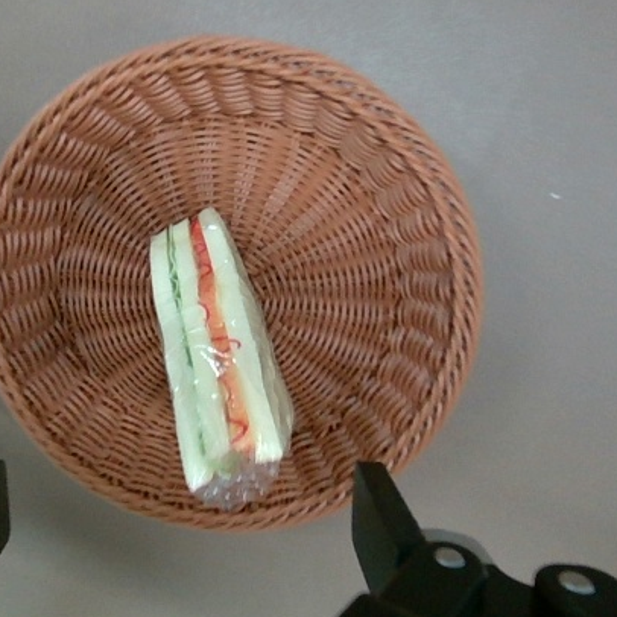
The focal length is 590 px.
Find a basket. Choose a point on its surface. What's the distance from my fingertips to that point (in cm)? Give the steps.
Where the fingertips would meet: at (185, 470), depth ≈ 16.3 cm
Basket: at (58, 199), depth ≈ 36.3 cm
Forward = object depth − fingertip depth = 36.3 − 16.3 = 20.0 cm
Right of the fingertips ≈ -9.3 cm
Down from the fingertips ≈ -10.3 cm
Straight-line distance = √(forward² + right² + down²) = √(20.0² + (-9.3)² + (-10.3)²) = 24.3 cm
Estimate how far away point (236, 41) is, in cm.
30.5
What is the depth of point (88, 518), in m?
0.446
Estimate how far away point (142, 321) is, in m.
0.388
